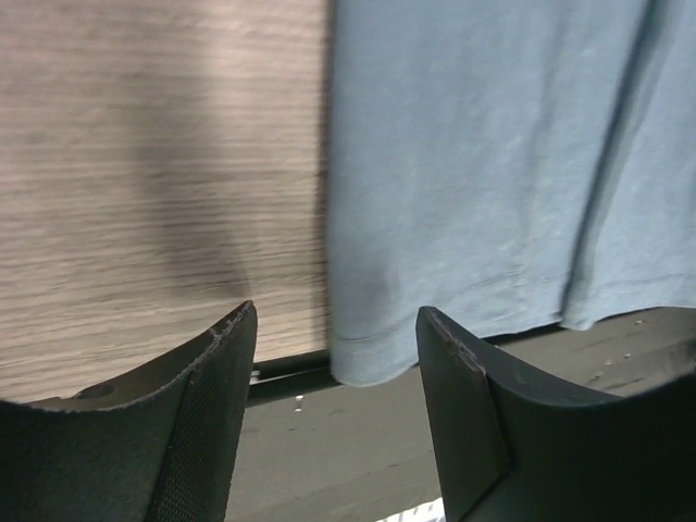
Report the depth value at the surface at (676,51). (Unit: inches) Relative to the camera, the surface at (676,51) sits at a depth of 7.3 in.
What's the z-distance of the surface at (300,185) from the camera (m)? The surface at (300,185) appears at a camera distance of 0.141 m.
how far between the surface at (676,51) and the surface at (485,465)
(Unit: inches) From the surface at (676,51) to the surface at (485,465) it is 8.0 in.
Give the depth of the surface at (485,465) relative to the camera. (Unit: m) Seen from the camera, the surface at (485,465) lies at a depth of 0.081 m.
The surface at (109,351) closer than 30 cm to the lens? yes
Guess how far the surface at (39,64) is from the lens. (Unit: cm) In camera coordinates, the surface at (39,64) has a depth of 10.2 cm.
